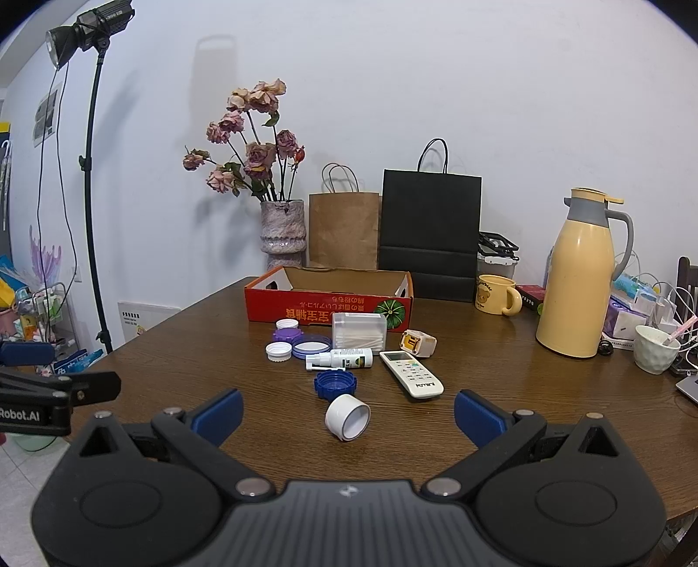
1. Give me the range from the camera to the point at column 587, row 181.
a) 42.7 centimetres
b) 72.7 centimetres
b
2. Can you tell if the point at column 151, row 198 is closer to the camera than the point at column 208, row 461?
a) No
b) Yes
a
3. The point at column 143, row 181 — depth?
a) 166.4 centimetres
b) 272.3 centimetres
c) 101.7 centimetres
c
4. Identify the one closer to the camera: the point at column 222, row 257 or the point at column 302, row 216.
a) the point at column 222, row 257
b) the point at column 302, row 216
b
